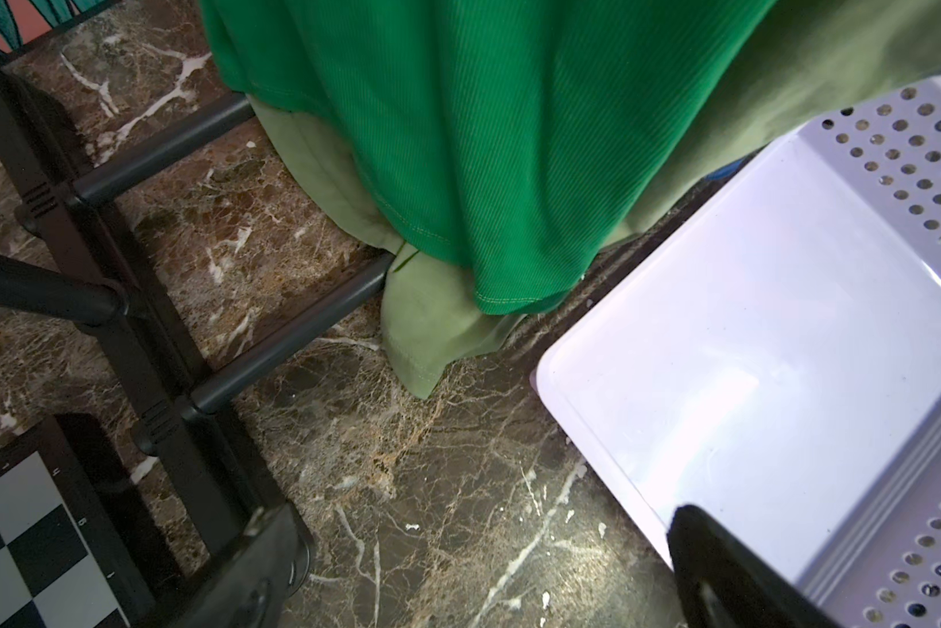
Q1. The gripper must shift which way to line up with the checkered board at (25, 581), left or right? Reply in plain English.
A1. left

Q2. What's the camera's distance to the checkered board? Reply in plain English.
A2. That's 0.21 m.

